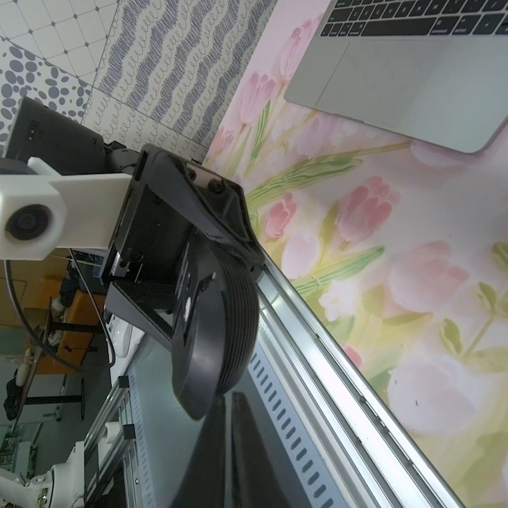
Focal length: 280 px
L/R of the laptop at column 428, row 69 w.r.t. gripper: right
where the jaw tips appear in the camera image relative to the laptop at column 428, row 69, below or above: below
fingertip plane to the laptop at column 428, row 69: 10.9 inches
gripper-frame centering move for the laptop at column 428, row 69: right 8.1 inches, up 4.4 inches
